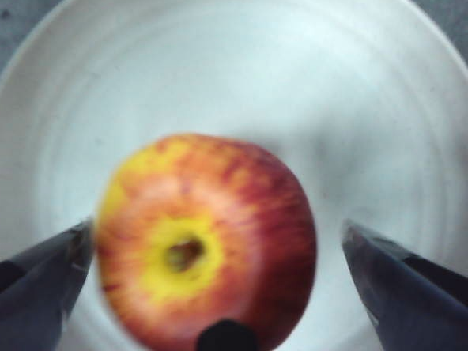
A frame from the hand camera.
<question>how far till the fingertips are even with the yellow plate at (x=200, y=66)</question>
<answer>59 mm</answer>
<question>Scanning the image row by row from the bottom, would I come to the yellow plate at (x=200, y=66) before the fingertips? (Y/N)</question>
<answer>N</answer>
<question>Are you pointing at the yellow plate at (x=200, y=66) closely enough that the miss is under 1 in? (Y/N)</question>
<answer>N</answer>
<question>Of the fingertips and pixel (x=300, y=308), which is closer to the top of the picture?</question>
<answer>the fingertips</answer>
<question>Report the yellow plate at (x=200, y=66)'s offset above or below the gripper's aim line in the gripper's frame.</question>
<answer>up 53 mm</answer>
